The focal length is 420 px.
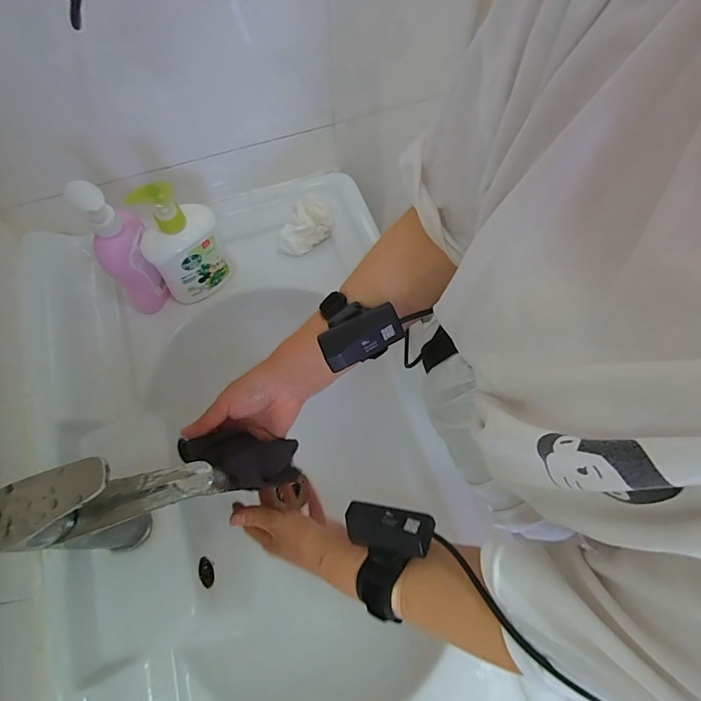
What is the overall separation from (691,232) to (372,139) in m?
0.537

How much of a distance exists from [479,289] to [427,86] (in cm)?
44.5

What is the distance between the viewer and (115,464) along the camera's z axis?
484 millimetres

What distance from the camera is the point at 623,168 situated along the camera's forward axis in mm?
177

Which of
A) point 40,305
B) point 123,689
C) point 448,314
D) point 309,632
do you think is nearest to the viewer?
point 448,314

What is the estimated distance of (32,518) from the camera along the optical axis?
0.279m

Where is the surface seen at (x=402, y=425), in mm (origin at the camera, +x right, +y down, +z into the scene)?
(60, 87, 491)

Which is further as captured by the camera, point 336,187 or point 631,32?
point 336,187

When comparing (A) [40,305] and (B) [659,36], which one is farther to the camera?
(A) [40,305]

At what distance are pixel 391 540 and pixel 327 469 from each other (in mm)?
156

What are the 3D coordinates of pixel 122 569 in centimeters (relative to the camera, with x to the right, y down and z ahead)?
(-23.6, 22.6, 43.6)

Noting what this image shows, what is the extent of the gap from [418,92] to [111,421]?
58.3 centimetres

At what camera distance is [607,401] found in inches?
7.84

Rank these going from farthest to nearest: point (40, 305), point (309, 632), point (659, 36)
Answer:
point (40, 305), point (309, 632), point (659, 36)

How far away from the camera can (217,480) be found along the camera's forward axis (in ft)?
1.183

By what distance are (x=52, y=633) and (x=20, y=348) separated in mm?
337

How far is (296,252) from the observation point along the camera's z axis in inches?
23.50

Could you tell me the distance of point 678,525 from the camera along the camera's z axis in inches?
6.69

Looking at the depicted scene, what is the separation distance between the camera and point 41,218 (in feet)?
1.773

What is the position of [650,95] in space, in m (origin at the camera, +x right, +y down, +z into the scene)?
(0.115, -0.098, 0.162)

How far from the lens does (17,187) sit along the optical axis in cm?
50.6

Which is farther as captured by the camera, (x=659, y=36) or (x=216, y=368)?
(x=216, y=368)

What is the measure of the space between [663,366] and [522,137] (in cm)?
13.7
